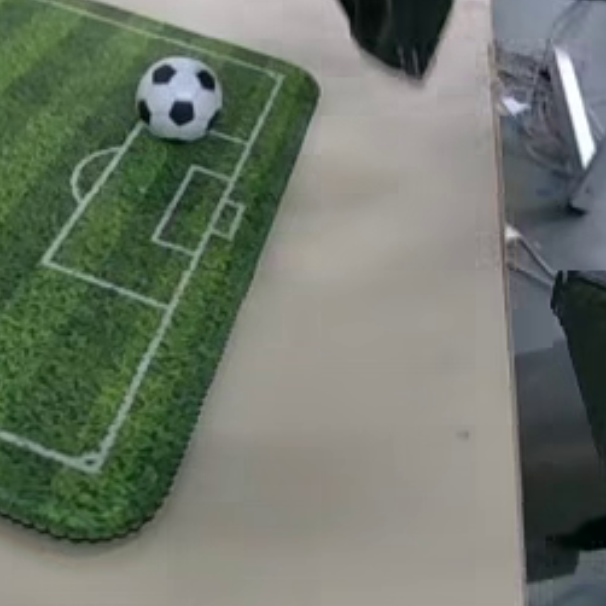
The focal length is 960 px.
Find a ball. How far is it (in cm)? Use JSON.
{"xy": [179, 100], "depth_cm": 24.7}
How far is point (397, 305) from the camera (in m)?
0.228
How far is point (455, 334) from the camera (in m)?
0.223
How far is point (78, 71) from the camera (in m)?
0.277
